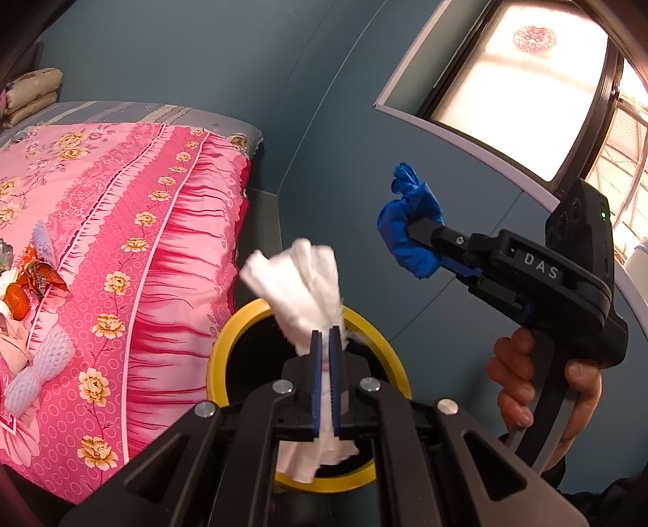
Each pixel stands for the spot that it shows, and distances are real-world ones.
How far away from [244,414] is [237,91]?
5.673ft

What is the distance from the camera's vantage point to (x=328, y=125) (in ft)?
3.759

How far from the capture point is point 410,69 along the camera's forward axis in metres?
0.637

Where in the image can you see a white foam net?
(37, 373)

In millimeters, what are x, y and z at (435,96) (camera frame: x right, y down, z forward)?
(419, -676, 688)

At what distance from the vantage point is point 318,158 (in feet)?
3.801

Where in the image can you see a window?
(523,81)

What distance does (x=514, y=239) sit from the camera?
0.329 ft

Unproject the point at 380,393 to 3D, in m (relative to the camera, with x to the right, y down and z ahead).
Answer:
(0.019, 0.039, 0.075)

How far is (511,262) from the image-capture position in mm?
103

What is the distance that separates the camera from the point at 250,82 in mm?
1165

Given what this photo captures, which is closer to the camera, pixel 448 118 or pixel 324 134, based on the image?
pixel 448 118

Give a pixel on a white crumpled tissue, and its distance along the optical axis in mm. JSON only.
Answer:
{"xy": [300, 284], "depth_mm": 136}

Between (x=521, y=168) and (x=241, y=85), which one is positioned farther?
(x=241, y=85)

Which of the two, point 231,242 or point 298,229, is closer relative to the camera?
point 231,242

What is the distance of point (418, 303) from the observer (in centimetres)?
46.7

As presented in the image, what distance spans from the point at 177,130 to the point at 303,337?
0.935 m

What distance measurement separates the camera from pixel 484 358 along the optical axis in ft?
1.036

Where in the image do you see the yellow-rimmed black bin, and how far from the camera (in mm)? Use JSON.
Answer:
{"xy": [227, 345], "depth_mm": 256}

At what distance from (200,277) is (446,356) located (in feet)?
1.456

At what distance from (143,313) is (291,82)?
5.192ft

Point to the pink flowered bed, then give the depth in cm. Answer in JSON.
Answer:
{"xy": [134, 227], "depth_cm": 37.5}
